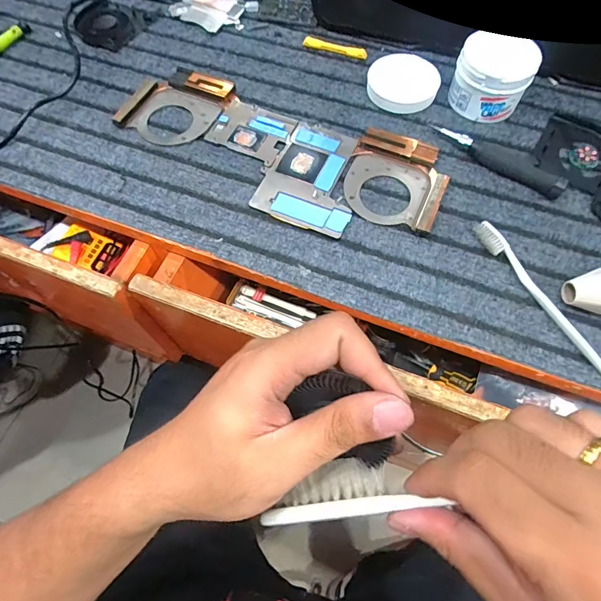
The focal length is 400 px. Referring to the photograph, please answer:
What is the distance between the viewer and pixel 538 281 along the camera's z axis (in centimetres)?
35.3

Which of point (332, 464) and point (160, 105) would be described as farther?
point (160, 105)

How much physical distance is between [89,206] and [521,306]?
413 mm

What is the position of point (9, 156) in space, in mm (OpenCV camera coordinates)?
(-307, -151, 422)

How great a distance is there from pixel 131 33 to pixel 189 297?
38.7 centimetres

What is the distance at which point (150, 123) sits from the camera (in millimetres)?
441

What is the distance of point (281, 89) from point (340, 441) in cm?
42.6

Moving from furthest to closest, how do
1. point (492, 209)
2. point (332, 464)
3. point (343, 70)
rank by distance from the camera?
1. point (343, 70)
2. point (492, 209)
3. point (332, 464)

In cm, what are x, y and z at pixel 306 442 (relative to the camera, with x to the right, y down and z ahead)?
(0.2, 6.0, 16.9)

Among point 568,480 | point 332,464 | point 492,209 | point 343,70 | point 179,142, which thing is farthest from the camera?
point 343,70

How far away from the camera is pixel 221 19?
1.691 ft

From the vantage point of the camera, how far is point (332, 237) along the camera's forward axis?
0.373 meters

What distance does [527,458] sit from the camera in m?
0.149

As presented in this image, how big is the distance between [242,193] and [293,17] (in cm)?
29.2

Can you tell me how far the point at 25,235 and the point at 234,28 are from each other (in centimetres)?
41.2

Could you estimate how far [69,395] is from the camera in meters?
1.105

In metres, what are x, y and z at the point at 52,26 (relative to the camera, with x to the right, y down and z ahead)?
(-0.324, -0.358, 0.524)

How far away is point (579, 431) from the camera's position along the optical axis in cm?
15.7

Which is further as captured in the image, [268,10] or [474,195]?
[268,10]

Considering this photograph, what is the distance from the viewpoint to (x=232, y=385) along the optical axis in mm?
170

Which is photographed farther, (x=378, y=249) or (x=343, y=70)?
(x=343, y=70)

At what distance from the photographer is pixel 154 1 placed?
0.533 m

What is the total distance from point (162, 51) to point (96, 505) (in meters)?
0.513
